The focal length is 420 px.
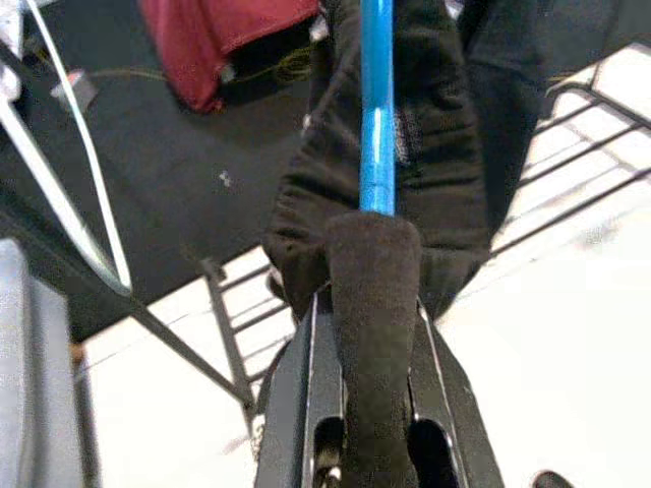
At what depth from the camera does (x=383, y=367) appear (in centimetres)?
7.0

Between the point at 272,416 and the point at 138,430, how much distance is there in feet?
3.052

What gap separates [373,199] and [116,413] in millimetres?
955

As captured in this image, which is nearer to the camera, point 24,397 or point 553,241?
point 24,397

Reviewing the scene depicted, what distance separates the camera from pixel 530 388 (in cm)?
72.7

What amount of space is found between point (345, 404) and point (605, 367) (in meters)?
0.828

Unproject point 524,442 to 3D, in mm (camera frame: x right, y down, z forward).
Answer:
(322, 331, 684)

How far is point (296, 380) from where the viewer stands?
0.231 feet

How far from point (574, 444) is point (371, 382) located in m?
0.773

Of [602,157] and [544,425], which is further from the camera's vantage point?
[602,157]

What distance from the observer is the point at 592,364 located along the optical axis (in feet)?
2.379

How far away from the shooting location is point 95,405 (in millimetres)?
885

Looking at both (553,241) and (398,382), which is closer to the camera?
(398,382)

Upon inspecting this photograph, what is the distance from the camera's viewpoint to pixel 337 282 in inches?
3.04

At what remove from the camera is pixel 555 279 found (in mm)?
826

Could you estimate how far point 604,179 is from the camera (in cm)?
93.5

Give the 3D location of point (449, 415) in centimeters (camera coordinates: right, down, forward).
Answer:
(1.9, 2.8, 6.7)
